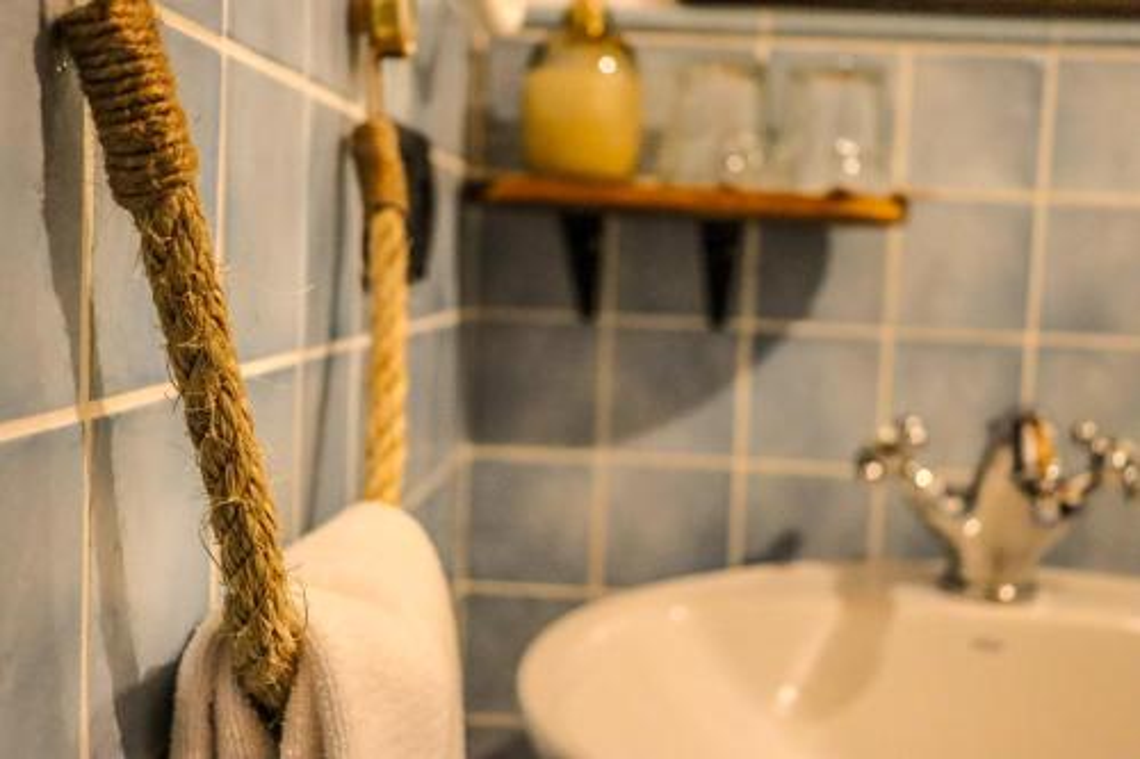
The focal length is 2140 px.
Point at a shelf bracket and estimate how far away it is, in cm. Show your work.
Pixel: (584, 258)
Edge pixels: (580, 213), (589, 320)
Apparent span = √((589 - 580)² + (320 - 213)²) = 107 px
True span ≈ 11.9 cm
Depth = focal length · true span / apparent span = 2140 · 11.9 / 107 = 238.0 cm
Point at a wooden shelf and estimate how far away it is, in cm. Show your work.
Pixel: (673, 201)
Edge pixels: (468, 192), (901, 219)
Apparent span = √((901 - 468)² + (219 - 192)²) = 434 px
True span ≈ 45.2 cm
Depth = focal length · true span / apparent span = 2140 · 45.2 / 434 = 222.9 cm
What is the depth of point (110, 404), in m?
1.33
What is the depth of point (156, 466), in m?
1.39
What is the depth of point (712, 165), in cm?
225.3
